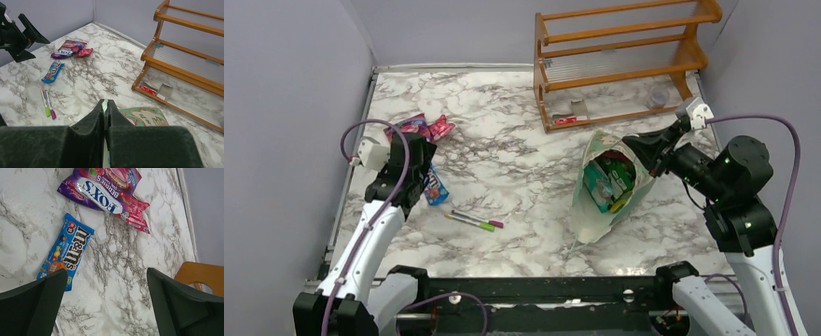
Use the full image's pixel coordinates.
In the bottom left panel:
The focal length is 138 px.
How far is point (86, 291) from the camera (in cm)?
29.7
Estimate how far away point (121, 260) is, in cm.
34.5
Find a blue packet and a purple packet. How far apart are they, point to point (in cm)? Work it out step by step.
Blue packet: at (66, 254), depth ≈ 24.4 cm
Purple packet: at (101, 189), depth ≈ 25.2 cm
Offset in the image plane ≈ 13.4 cm
Depth offset = 25.2 - 24.4 = 0.8 cm
Straight-line distance = sqrt(offset in the image plane^2 + depth offset^2) = sqrt(13.4^2 + 0.8^2) = 13.4 cm
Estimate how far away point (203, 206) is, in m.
0.486
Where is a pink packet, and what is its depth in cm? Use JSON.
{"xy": [135, 215], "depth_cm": 31.7}
